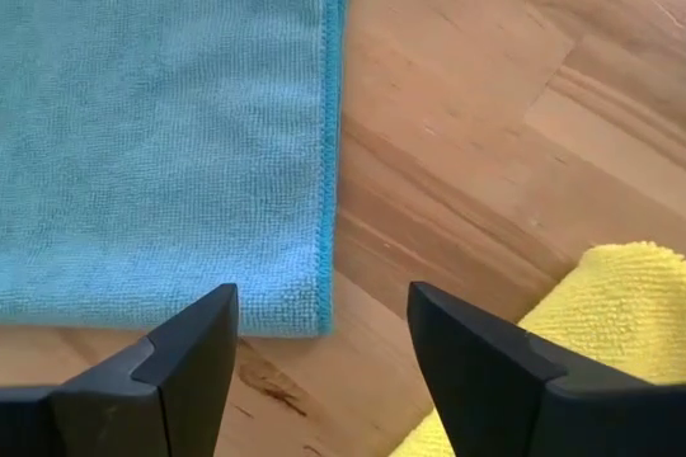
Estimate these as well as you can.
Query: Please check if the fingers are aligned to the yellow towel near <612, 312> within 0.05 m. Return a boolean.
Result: false
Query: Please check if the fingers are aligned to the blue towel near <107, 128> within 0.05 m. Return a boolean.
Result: false
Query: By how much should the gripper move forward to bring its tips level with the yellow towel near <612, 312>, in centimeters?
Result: It's 1.5 cm.
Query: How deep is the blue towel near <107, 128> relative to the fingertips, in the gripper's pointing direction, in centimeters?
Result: Still 9.7 cm.
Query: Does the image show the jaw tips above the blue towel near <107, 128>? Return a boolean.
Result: False.
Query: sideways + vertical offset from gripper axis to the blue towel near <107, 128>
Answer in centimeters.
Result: The gripper should go 9.3 cm left and 3.3 cm up.
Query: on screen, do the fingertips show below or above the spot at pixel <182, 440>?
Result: The fingertips appear above the spot at pixel <182, 440> in the frame.
